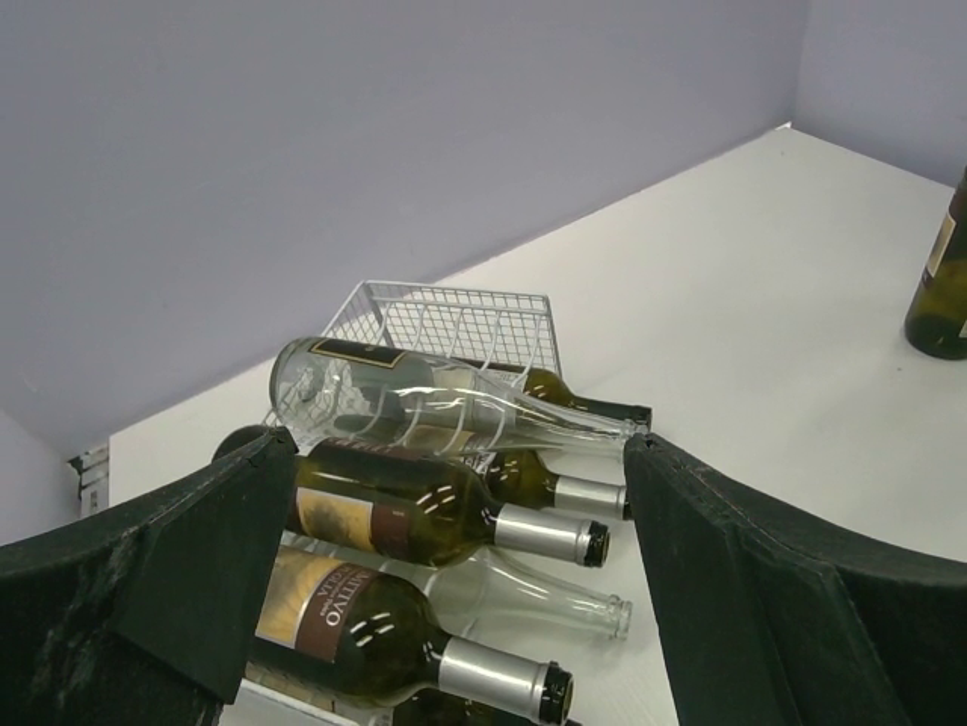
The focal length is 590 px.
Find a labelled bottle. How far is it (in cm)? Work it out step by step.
Pixel: (541, 384)
Opposite edges: (465, 358), (651, 421)
Apparent size = sqrt((651 - 465)^2 + (421 - 358)^2) = 196 px
Actual size ≈ 19.3 cm
Distance = focal length * actual size / apparent size = 590 * 19.3 / 196 = 58.1 cm
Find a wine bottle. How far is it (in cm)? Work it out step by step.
Pixel: (408, 505)
Opposite edges: (438, 567), (462, 465)
Apparent size = sqrt((462 - 438)^2 + (567 - 465)^2) = 105 px
Actual size ≈ 6.7 cm
Distance = focal length * actual size / apparent size = 590 * 6.7 / 105 = 37.6 cm
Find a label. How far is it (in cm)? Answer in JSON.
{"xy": [354, 351], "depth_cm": 47.4}
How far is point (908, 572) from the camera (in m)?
0.062
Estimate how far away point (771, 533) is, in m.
0.083
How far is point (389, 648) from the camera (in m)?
0.325
